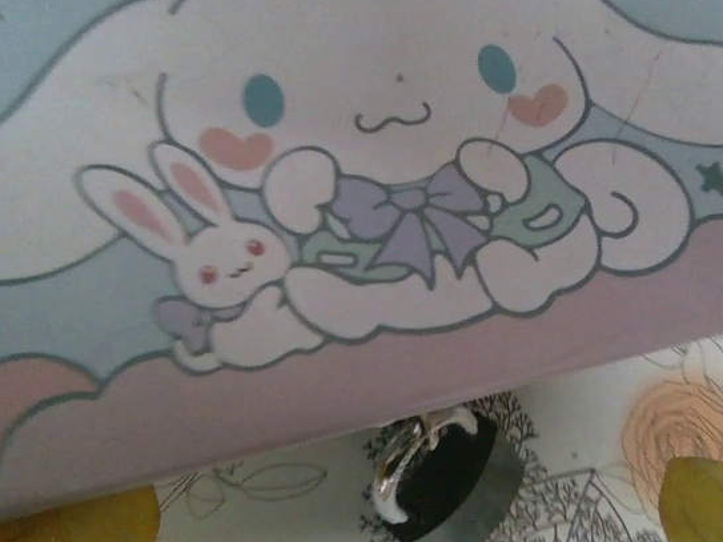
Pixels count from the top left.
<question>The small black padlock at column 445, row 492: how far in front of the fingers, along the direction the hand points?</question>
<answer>Approximately 0.010 meters.</answer>
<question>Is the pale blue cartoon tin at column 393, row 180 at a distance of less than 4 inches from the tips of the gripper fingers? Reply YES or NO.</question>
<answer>YES.</answer>
